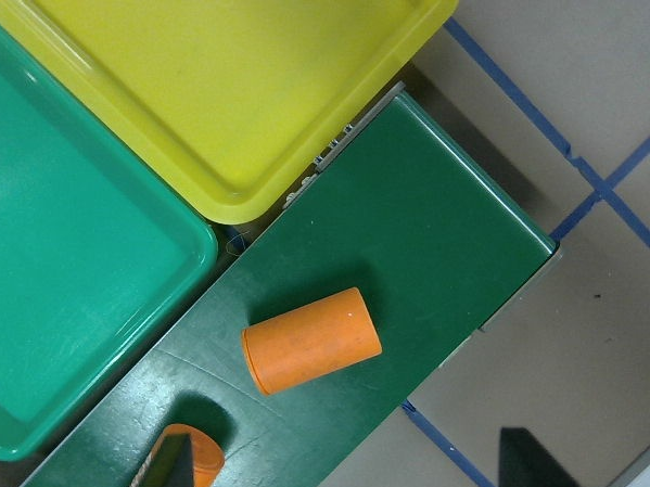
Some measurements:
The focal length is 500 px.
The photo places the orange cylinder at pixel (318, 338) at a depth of 312 mm.
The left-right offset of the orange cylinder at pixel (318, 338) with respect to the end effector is 4 mm to the left.
